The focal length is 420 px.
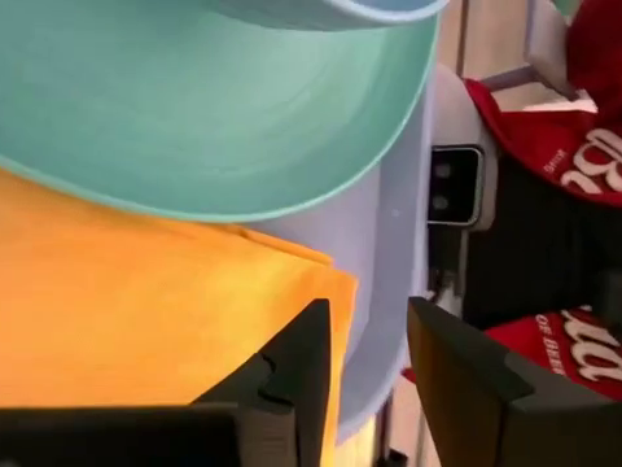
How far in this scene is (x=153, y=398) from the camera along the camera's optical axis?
137 mm

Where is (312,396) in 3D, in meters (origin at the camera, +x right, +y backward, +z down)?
(0.000, -0.072, 0.028)

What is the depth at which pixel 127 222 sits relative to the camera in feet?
0.422

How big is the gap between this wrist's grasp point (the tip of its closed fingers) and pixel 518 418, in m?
0.057

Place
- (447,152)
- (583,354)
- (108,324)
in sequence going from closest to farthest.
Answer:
1. (108,324)
2. (447,152)
3. (583,354)

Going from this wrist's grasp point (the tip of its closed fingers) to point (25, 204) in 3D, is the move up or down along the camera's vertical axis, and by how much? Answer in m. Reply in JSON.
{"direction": "up", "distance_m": 0.028}

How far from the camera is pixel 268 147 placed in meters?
0.171

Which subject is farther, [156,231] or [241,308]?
[241,308]

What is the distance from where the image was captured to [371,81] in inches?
8.55

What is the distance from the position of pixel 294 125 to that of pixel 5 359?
128 mm

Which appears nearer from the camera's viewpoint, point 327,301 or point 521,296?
point 327,301

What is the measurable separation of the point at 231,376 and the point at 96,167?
0.262 ft

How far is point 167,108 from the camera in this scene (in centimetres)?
13.9

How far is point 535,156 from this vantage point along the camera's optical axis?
0.619m

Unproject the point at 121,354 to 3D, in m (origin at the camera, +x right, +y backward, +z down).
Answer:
(-0.058, -0.130, 0.037)

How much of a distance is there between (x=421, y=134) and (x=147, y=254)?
15.1 centimetres

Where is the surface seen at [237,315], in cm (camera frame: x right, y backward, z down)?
(-2.8, -15.9, 3.1)

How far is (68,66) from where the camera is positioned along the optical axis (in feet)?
0.381

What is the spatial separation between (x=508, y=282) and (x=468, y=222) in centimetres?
47.8

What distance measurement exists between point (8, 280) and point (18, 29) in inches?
2.52

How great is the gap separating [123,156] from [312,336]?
0.083m

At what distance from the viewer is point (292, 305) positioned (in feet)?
0.583

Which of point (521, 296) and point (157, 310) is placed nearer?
point (157, 310)

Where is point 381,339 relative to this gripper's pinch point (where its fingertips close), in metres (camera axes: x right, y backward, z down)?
(0.026, -0.127, 0.040)

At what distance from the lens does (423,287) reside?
0.244m

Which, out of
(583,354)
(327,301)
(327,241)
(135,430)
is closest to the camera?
(135,430)

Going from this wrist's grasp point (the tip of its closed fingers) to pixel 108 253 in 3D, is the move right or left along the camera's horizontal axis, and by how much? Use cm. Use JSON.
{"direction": "left", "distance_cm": 7.4}
